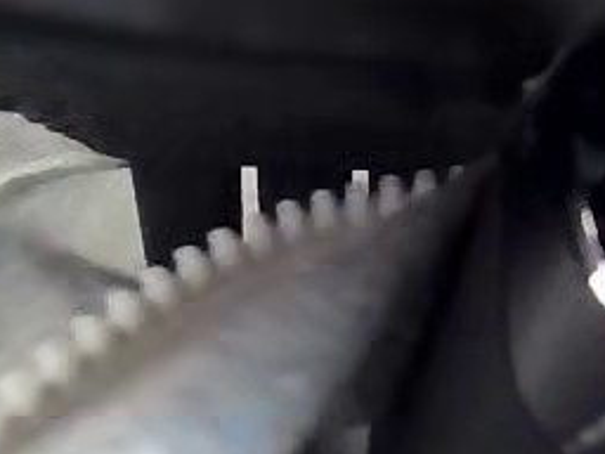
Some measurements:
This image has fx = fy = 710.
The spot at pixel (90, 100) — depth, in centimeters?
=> 7.6 cm.
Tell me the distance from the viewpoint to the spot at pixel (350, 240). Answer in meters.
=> 0.081 m.
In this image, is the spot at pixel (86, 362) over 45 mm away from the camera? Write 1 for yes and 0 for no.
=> 1
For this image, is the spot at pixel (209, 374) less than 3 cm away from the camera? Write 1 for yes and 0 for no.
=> 0
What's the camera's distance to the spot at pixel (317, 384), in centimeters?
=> 7.6 cm.
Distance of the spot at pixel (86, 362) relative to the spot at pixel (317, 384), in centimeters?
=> 2.4 cm.
